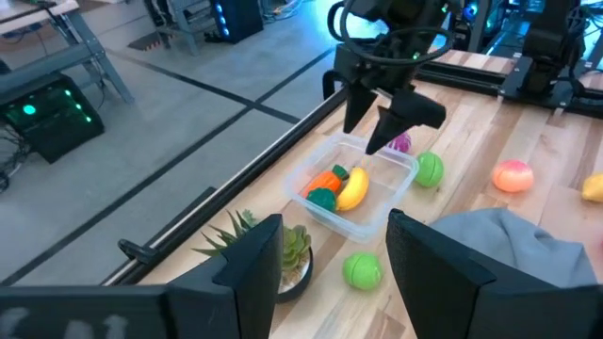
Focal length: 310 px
> Which direction, right or left, do you sweep the yellow banana to get it farther from the gripper, as the camera sees it?
right
> If the gripper closed right now aiming at the yellow banana, on which side of the yellow banana, from the camera's view, would the gripper close, left or right?
left
